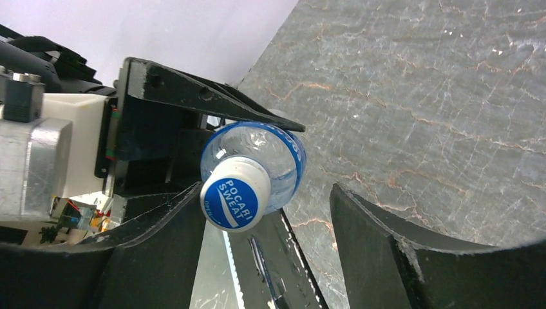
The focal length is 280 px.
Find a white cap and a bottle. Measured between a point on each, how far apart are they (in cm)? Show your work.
White cap: at (235, 190), depth ~ 12.2 cm
Bottle: at (245, 161), depth ~ 13.6 cm
Difference across the image ~ 1.3 cm
Depth difference = 13.6 - 12.2 = 1.4 cm
Total distance = sqrt(difference across the image**2 + depth difference**2) = sqrt(1.3**2 + 1.4**2) = 1.9 cm
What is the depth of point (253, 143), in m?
0.161
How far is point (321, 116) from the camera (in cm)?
40.6
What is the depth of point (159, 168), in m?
0.201
